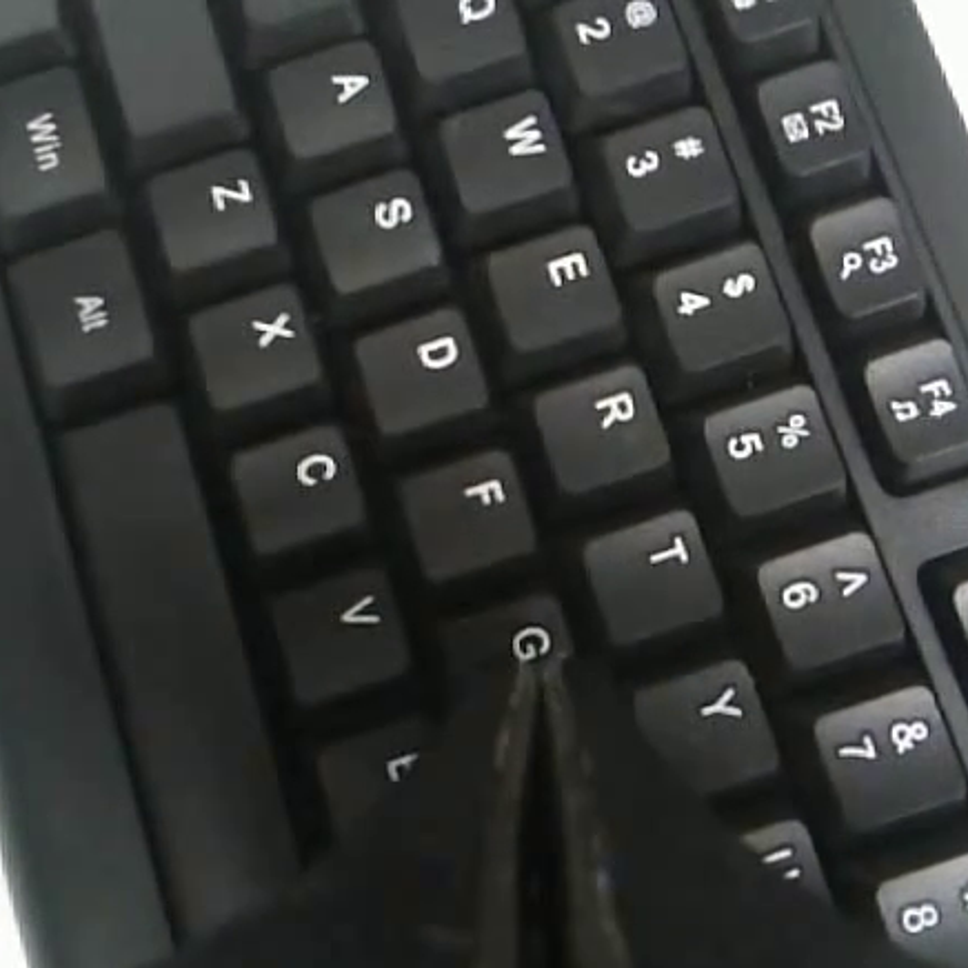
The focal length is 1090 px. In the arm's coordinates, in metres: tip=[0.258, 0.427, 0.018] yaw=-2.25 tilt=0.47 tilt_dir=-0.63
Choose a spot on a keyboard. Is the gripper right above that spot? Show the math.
Keyboard: pixel (365, 349)
Going straight down, the gripper lands at: (538, 787)
Offset right in the image ≈ -0.022 m
Offset up in the image ≈ 0.053 m
Image right, in the arm's axes = (cos(yaw), sin(yaw)) = (cos(-2.25), sin(-2.25)) = (-0.628, -0.778)
Image up, in the arm's axes = (-sin(yaw), cos(yaw)) = (0.778, -0.628)
Move = offset right · image right + offset up · image up = -0.022 · (-0.628, -0.778) + 0.053 · (0.778, -0.628) = (0.055, -0.016) m
New position = tip + move = (0.258, 0.427) + (0.055, -0.016) = (0.313, 0.411) m
Distance to move = √(0.055² + (-0.016)²) = 0.057 m
Lined up (within 0.02 m)? 0.057 ≥ 0.02, so no
